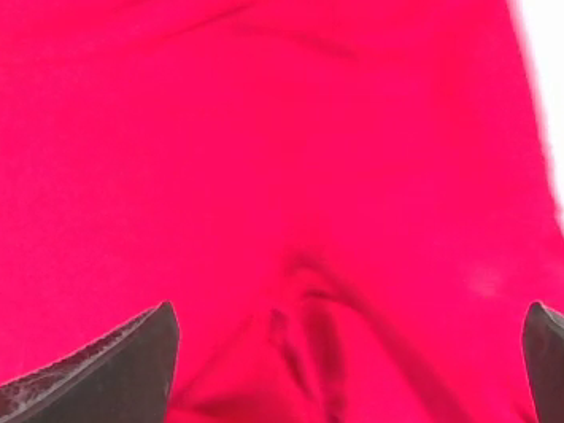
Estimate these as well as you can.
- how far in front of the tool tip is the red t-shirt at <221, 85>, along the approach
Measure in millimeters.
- 112 millimeters.
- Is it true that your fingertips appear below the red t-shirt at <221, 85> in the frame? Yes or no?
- Yes.
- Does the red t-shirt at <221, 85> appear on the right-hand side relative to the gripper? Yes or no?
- No.
